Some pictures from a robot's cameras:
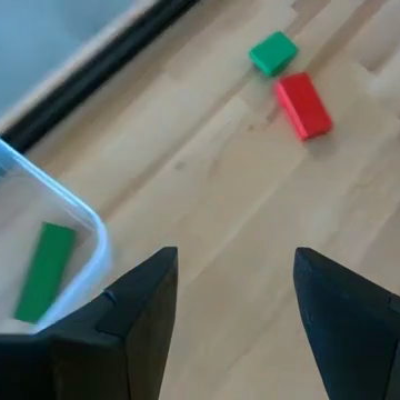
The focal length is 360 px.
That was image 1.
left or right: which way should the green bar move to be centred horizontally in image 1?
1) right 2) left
1)
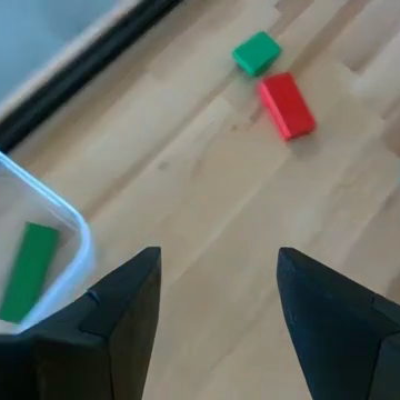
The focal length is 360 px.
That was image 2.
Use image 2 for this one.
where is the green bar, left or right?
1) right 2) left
2)
